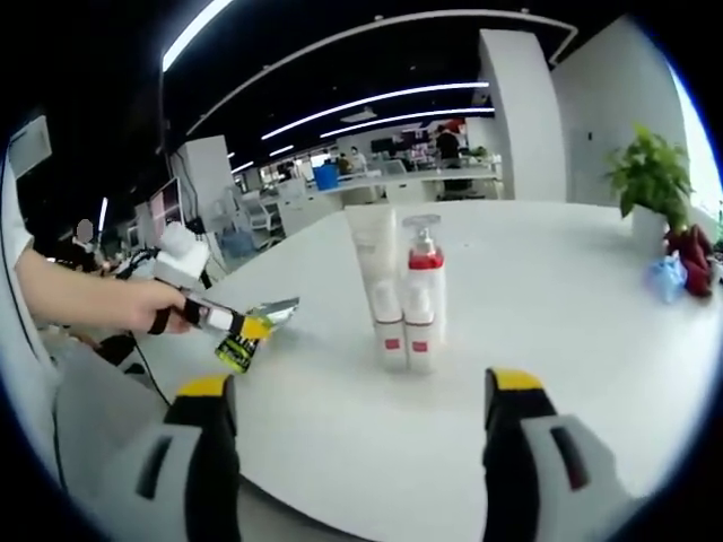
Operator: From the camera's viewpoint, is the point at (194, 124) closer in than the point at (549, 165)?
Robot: nope
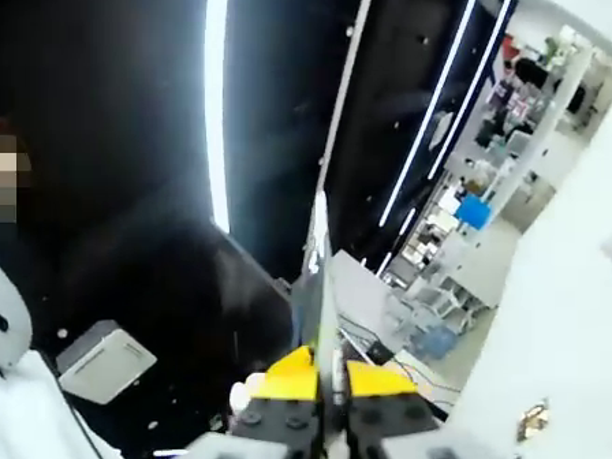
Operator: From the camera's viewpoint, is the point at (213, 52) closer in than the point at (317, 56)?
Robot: yep
